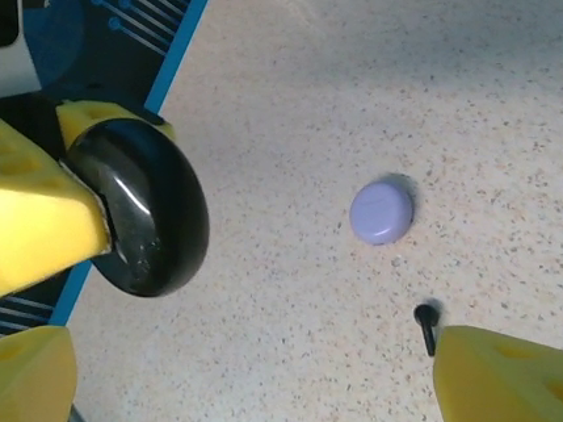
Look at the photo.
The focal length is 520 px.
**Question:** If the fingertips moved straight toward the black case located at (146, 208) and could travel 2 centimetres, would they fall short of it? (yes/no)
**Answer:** Yes.

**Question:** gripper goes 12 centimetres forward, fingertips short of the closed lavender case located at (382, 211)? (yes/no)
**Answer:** Yes.

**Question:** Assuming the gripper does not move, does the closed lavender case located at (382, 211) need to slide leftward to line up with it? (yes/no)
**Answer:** Yes.

